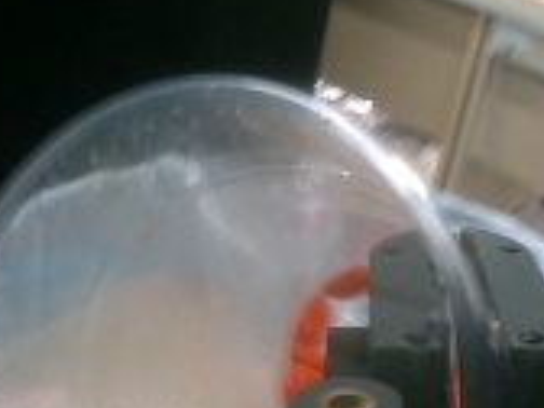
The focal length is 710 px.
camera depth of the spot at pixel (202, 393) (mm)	164
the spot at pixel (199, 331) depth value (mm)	164
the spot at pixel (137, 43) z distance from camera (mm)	1004
